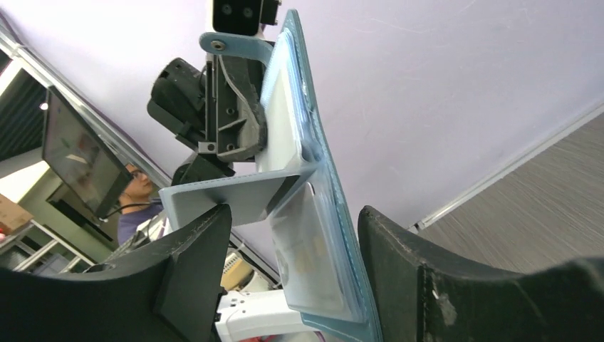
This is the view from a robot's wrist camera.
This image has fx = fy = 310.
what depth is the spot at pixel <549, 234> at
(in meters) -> 0.461 m.
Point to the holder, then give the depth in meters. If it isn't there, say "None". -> <340, 214>, 0.117 m
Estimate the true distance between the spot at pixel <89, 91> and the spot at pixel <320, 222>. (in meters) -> 0.719 m.
